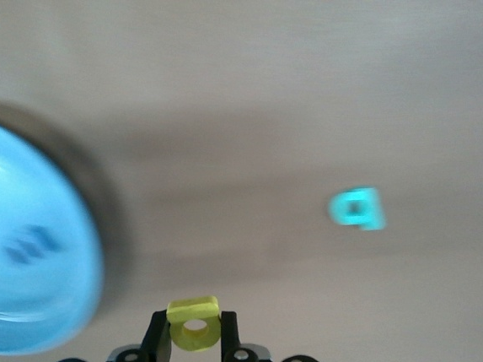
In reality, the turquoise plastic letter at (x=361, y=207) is 3.5 cm wide.
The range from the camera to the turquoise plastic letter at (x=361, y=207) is 21.7 cm.
